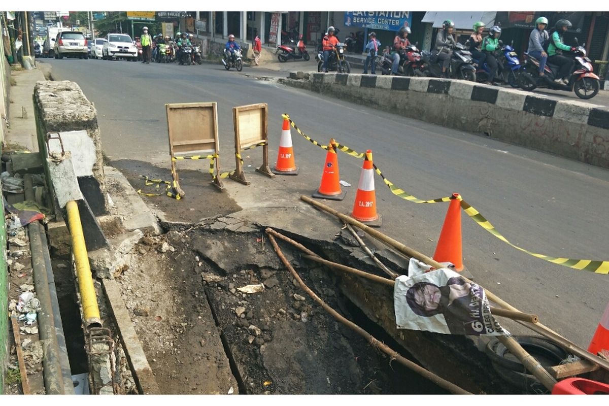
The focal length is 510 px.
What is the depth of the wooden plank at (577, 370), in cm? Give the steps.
Opposite edges: (552, 376), (597, 365)
Physical size ≈ 26.1 cm
Size in pixels = sqrt((597 - 552)^2 + (376 - 365)^2) = 46 px
Distance from the camera = focal length * physical size / size in pixels = 510 * 26.1 / 46 = 289.4 cm
